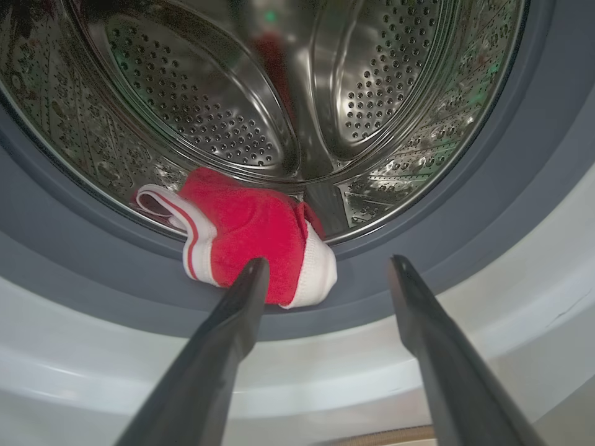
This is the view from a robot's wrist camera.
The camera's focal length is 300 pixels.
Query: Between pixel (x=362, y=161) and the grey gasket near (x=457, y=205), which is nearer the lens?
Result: The grey gasket near (x=457, y=205).
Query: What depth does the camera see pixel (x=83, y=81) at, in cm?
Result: 41.7 cm.
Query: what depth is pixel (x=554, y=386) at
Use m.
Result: 0.280 m.
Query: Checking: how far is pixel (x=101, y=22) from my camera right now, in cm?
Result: 42.1 cm.
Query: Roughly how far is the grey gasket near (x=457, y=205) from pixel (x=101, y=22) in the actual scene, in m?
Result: 0.497 m.
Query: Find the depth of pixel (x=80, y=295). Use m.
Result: 0.184 m.
